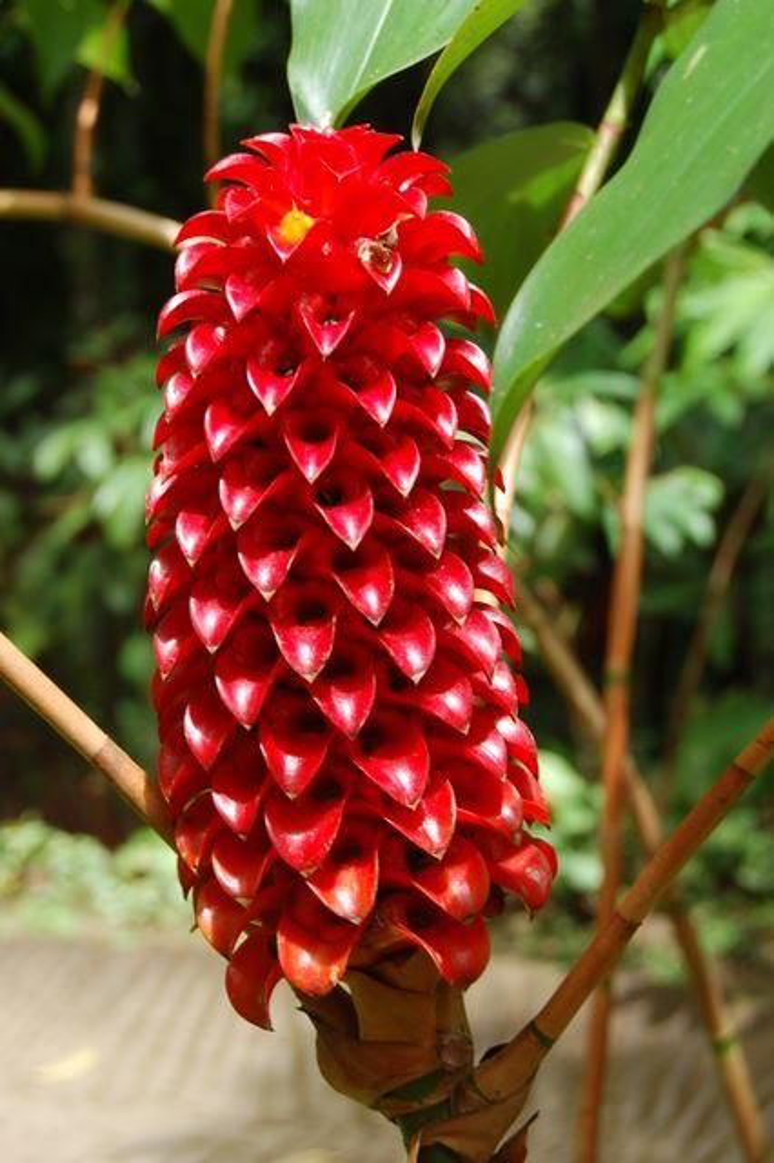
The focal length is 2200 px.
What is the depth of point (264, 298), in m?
0.52
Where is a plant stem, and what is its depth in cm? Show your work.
Location: (620, 684)
Edges: (584, 1156), (678, 248)
Apparent size = √((678 − 584)² + (1156 − 248)²) = 913 px
True size ≈ 37.9 cm
Distance from the camera = focal length × true size ÷ apparent size = 2200 × 37.9 ÷ 913 = 91.3 cm
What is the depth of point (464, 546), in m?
0.53
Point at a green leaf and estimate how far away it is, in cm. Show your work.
Location: (516, 198)
Edges: (482, 286), (545, 126)
Apparent size = √((545 − 482)² + (286 − 126)²) = 172 px
True size ≈ 5.5 cm
Distance from the camera = focal length × true size ÷ apparent size = 2200 × 5.5 ÷ 172 = 70.3 cm
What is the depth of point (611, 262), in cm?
44.4
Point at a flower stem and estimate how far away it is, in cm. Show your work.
Location: (589, 971)
Edges: (455, 1149), (771, 720)
Apparent size = √((771 − 455)² + (1149 − 720)²) = 533 px
True size ≈ 12.7 cm
Distance from the camera = focal length × true size ÷ apparent size = 2200 × 12.7 ÷ 533 = 52.4 cm
